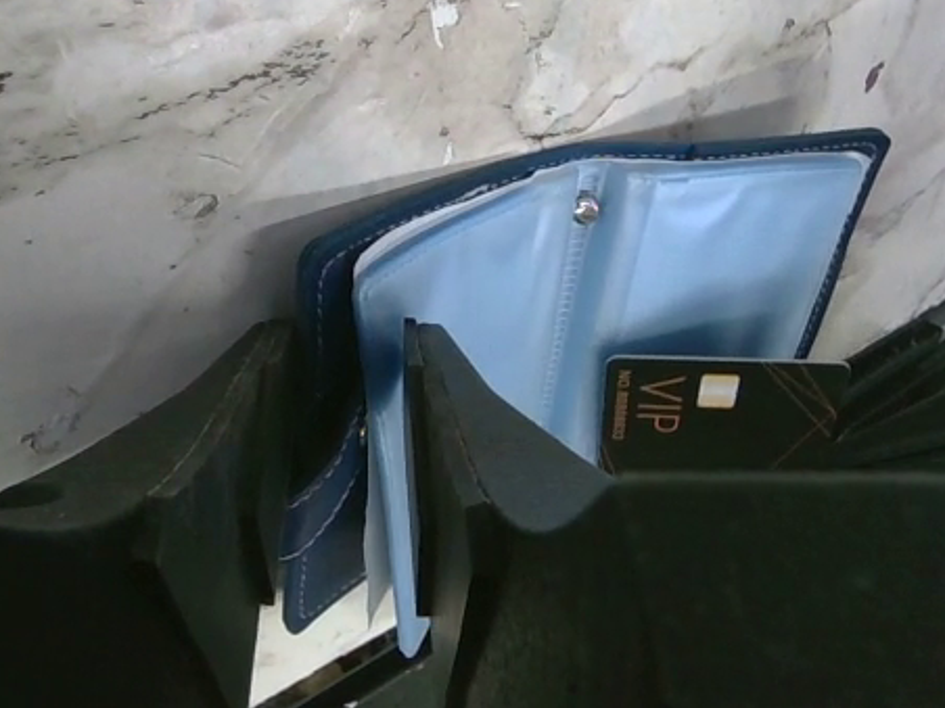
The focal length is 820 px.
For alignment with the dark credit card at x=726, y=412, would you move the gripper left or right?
right
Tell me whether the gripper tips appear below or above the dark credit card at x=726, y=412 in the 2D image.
above
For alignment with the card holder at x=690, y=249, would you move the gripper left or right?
right
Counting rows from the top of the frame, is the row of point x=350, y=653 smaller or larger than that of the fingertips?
larger
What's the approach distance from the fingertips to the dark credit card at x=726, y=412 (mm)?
12 mm
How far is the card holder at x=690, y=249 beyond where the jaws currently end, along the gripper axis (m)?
0.035 m
